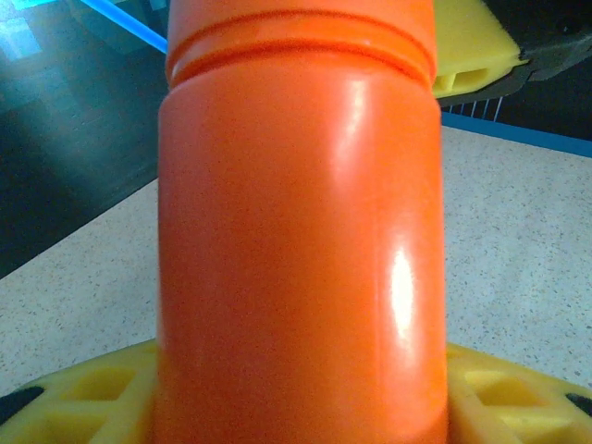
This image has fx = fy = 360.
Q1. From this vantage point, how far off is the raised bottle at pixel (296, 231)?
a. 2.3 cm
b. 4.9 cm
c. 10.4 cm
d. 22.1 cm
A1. b. 4.9 cm

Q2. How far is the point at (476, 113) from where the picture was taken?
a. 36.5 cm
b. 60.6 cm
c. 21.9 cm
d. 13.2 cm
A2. b. 60.6 cm

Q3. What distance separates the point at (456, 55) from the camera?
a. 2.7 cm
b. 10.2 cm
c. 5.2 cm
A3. b. 10.2 cm

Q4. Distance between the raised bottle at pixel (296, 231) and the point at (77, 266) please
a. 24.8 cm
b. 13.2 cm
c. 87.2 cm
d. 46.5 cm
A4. d. 46.5 cm

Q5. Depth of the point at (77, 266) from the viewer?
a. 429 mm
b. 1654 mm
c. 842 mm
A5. a. 429 mm

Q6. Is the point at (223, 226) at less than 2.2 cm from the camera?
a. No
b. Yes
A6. a. No

